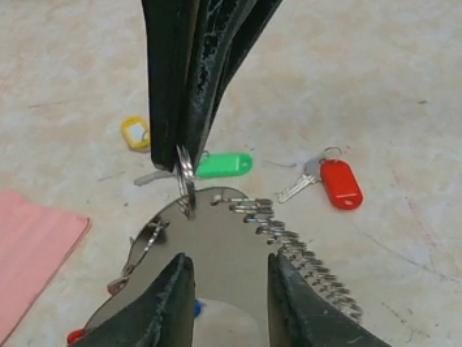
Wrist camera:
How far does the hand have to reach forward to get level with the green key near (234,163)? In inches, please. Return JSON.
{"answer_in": 7.8}
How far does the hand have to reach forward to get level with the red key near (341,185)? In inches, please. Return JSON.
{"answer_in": 6.2}
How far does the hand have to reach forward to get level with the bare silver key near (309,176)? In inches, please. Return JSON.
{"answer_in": 7.0}
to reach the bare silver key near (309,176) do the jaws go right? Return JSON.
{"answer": true}
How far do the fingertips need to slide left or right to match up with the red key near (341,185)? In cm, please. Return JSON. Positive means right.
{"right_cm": 7.7}
